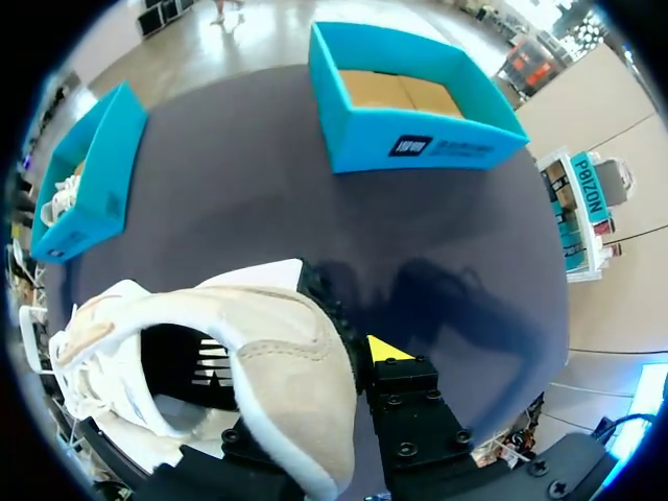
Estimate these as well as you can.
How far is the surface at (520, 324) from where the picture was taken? It's roughly 365 mm from the lens.
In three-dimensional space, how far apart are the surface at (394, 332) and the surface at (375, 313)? Estimated: 43 mm.
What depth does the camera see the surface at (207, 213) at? Estimated at 282 mm.
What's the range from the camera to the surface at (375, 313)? Close to 308 mm.
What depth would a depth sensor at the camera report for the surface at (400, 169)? About 352 mm from the camera.
